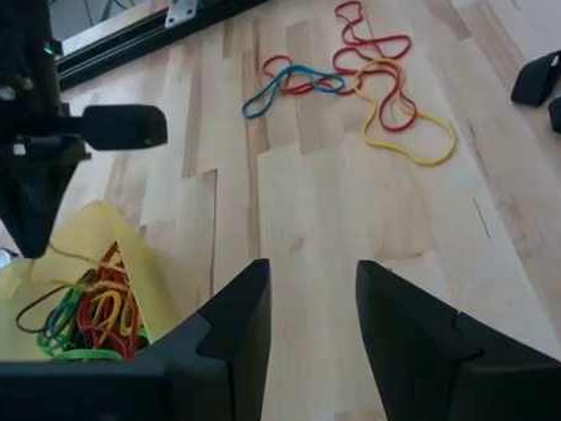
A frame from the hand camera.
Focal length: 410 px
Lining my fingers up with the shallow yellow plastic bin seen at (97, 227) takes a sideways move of 170 millimetres to the left.
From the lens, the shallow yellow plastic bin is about 355 millimetres away.
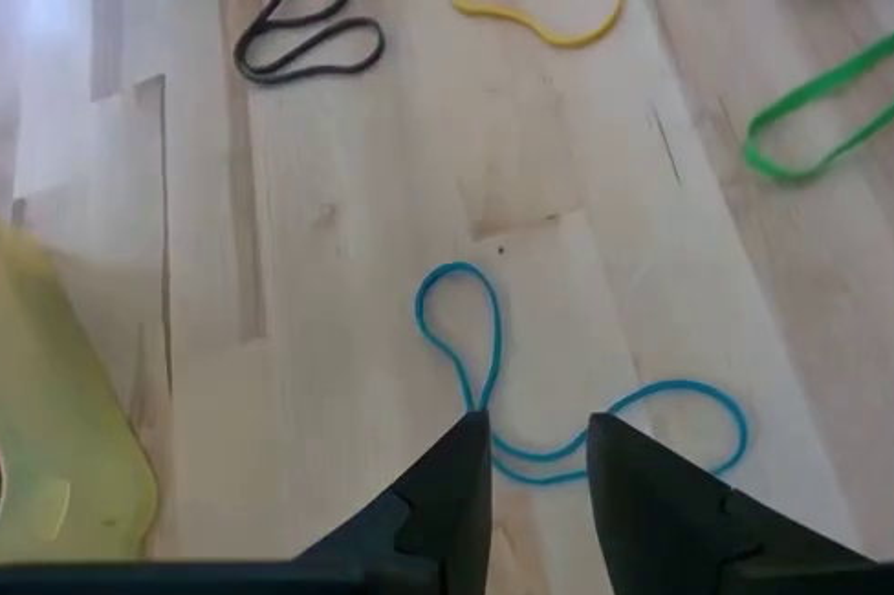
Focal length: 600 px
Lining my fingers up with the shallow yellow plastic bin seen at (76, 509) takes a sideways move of 136 millimetres to the left.
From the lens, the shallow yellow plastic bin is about 179 millimetres away.
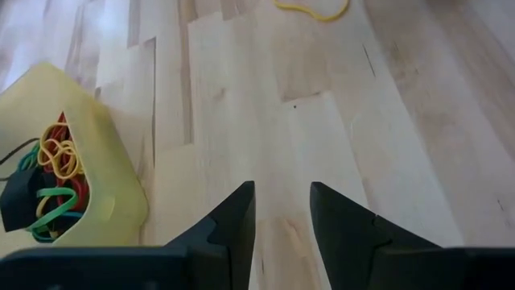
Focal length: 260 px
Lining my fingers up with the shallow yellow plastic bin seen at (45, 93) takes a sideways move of 233 millimetres to the left.
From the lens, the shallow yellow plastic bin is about 267 millimetres away.
